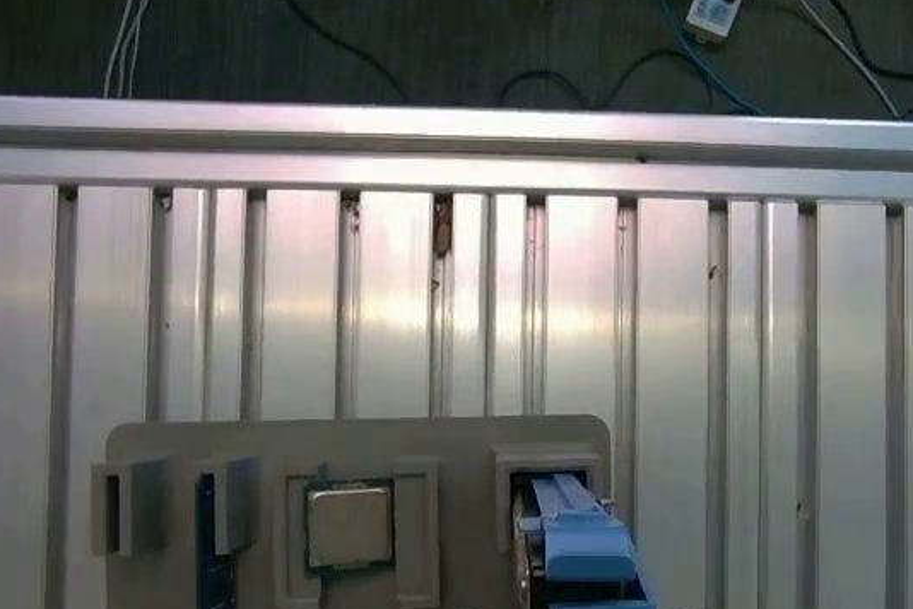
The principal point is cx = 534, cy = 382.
> What are the coordinates, in cm, of the processor chip in a camera-centered frame with axes x right, y down, z forward?
-7.3, 5.7, 26.9
